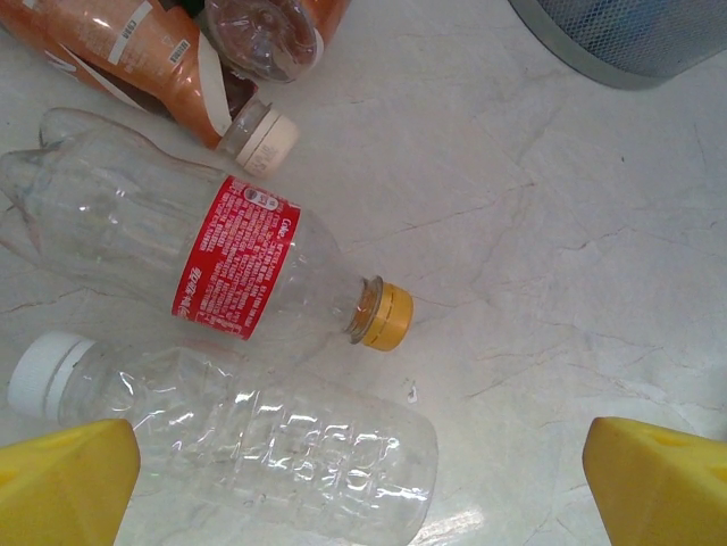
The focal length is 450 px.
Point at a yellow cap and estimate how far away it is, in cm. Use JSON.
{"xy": [387, 330], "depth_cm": 19.1}
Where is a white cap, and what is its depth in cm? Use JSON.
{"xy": [41, 374], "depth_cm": 15.4}
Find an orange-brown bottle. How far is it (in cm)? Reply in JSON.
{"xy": [140, 50], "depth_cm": 17.7}
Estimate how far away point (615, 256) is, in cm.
30.2
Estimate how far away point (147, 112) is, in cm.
21.6
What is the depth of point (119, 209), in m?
0.15
